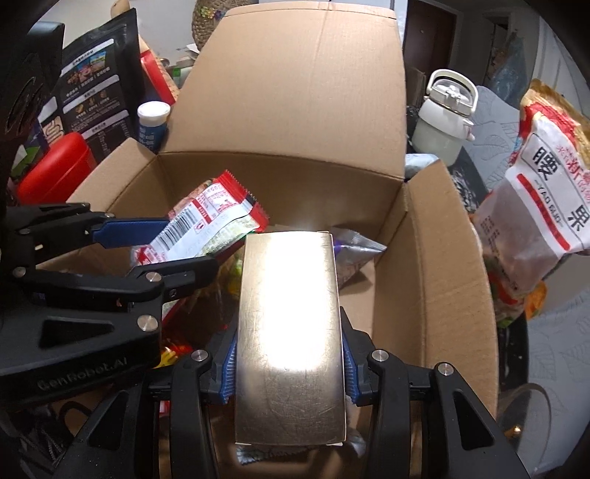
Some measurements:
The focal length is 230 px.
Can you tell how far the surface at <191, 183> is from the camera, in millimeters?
212
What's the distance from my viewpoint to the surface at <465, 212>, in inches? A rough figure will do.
4
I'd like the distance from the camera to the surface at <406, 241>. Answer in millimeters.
143
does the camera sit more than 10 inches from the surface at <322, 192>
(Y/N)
N.
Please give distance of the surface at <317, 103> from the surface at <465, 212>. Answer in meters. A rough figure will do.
0.14
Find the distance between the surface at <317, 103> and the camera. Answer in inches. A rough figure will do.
6
